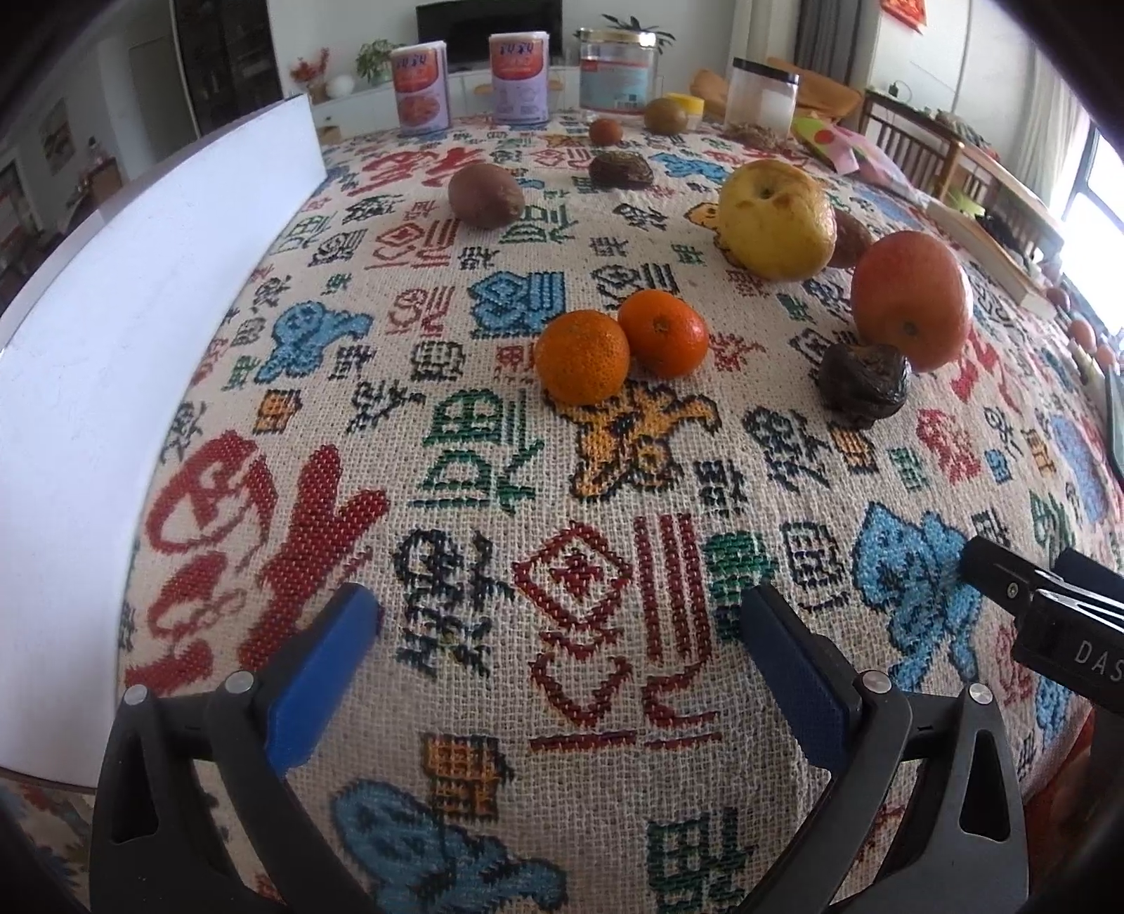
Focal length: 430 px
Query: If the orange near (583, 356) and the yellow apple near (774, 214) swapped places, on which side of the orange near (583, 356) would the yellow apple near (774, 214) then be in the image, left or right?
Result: left
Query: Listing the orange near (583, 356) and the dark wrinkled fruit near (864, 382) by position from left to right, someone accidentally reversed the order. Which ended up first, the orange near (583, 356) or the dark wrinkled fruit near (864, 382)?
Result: the dark wrinkled fruit
